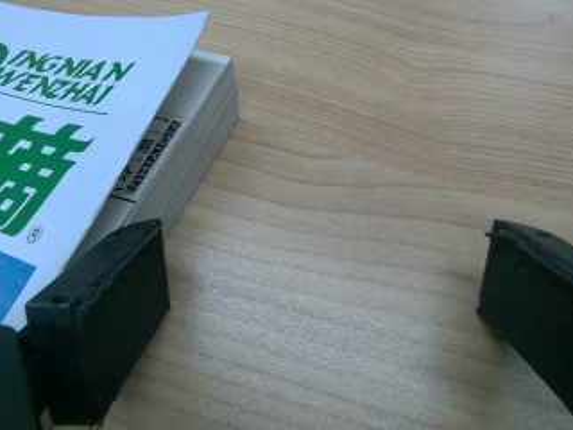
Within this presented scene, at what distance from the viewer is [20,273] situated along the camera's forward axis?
80 millimetres

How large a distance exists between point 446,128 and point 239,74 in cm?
7.5

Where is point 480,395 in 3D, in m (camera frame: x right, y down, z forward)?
(0.046, 0.043, 0.091)

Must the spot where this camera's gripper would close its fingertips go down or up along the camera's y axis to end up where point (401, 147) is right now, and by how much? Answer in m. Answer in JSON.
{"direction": "up", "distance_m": 0.030}

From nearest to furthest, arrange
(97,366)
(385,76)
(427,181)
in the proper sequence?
1. (97,366)
2. (427,181)
3. (385,76)

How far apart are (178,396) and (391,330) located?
0.178 ft

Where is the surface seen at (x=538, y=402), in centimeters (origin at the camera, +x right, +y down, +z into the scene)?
(5.9, 4.4, 9.0)

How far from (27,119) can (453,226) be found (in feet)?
0.394

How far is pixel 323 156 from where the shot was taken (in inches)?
4.86

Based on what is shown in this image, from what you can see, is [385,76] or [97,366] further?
[385,76]

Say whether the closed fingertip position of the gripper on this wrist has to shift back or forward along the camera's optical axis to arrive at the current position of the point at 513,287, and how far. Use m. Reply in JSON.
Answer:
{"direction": "back", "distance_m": 0.035}

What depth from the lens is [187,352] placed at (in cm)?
9.6

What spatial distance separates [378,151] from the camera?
0.124 m

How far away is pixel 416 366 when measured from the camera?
9.4cm

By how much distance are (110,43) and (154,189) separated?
0.151 feet

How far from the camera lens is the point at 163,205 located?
105 millimetres

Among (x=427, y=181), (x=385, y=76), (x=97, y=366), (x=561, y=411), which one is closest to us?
(x=97, y=366)

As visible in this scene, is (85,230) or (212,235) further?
(212,235)

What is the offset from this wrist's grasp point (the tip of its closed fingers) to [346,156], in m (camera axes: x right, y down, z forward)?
(0.009, -0.027, 0.011)

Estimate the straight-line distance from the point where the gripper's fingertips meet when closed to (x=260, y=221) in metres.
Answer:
0.019

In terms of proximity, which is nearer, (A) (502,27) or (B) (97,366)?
(B) (97,366)

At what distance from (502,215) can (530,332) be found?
48mm

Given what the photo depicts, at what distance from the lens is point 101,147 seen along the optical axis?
9.1 cm

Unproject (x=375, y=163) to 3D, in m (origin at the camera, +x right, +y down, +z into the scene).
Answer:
(0.028, -0.016, 0.122)

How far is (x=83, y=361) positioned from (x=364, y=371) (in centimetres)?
6.2

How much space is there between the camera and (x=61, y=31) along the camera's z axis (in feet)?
0.387

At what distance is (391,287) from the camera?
0.103m
